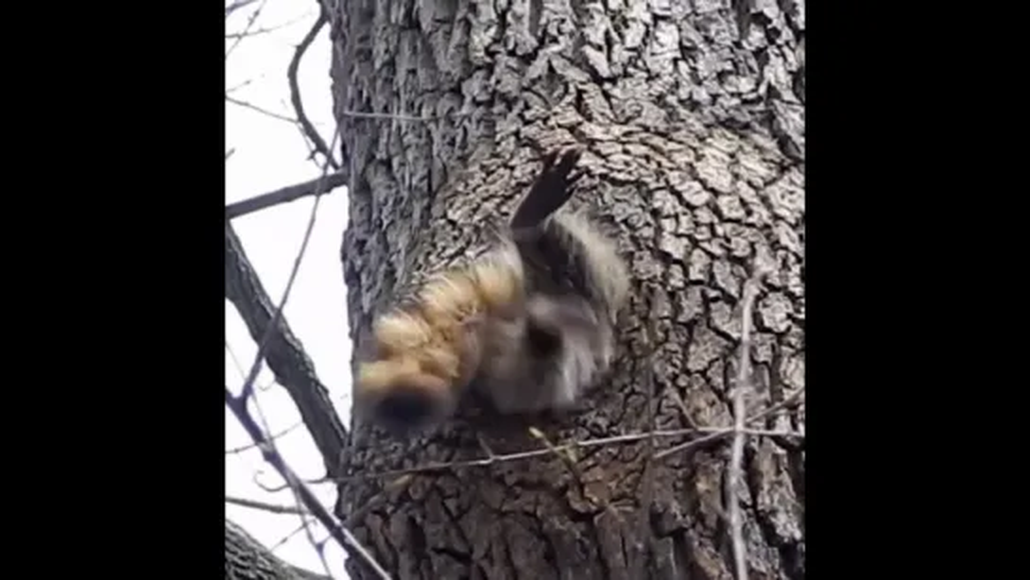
[INFO] the furry animal est. width: 0.2 m
[INFO] measured depth of the furry animal: 2.3 m
[INFO] the dry stick located at <564, 446> vs the tree branch located at <282, 352> closest: The dry stick
